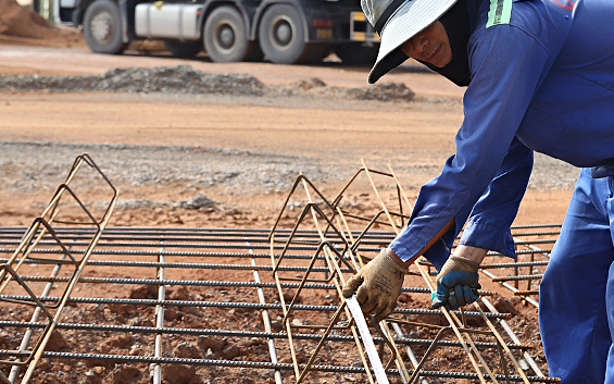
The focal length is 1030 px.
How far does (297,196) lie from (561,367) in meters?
4.33

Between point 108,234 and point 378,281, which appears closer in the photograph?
point 378,281

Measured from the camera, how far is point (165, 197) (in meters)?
7.55

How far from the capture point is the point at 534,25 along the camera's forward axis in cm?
294

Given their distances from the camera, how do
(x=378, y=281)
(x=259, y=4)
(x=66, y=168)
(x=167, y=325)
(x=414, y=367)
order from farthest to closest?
(x=259, y=4)
(x=66, y=168)
(x=167, y=325)
(x=414, y=367)
(x=378, y=281)

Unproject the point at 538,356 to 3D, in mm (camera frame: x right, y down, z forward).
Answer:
(969, 688, 4247)

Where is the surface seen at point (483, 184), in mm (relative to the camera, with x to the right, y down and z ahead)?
(505, -22, 2920)

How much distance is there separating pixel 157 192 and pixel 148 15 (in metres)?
10.6

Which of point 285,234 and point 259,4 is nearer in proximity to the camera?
point 285,234

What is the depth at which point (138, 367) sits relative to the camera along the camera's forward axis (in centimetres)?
443

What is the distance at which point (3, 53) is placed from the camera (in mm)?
19501

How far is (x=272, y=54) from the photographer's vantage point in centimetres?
1674

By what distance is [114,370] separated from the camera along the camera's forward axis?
4.38m

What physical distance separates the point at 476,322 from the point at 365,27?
1195 centimetres

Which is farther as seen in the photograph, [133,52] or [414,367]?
[133,52]

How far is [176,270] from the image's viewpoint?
5730 mm

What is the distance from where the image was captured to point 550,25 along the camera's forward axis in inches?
118

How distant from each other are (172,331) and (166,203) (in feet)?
12.1

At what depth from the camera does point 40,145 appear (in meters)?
9.43

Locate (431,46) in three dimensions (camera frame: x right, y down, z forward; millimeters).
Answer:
(366, -427, 2983)

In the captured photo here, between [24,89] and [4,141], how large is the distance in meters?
4.02

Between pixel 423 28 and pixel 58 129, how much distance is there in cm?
799

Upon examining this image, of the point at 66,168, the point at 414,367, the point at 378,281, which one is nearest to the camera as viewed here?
the point at 378,281
